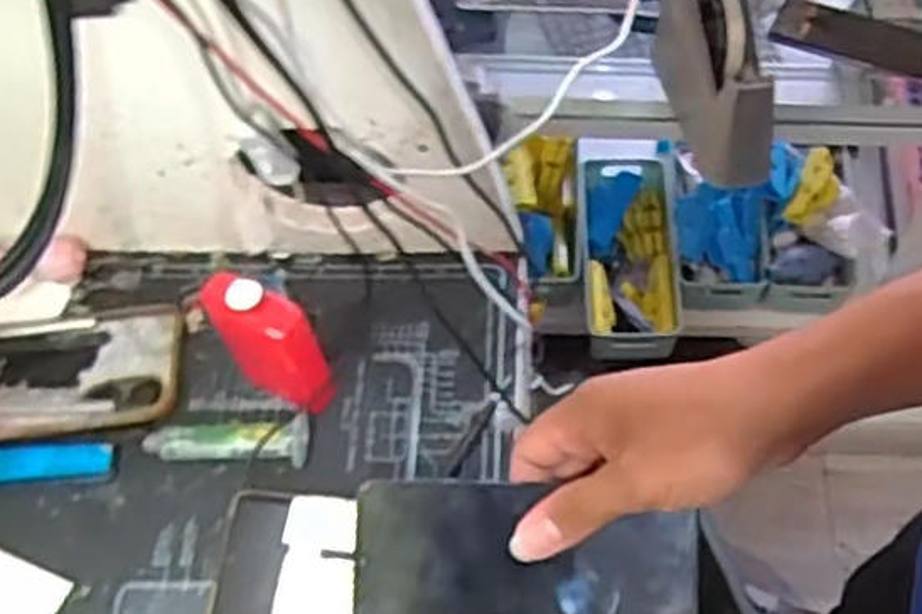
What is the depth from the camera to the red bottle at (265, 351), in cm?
57.7
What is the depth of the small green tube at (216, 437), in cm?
60.0
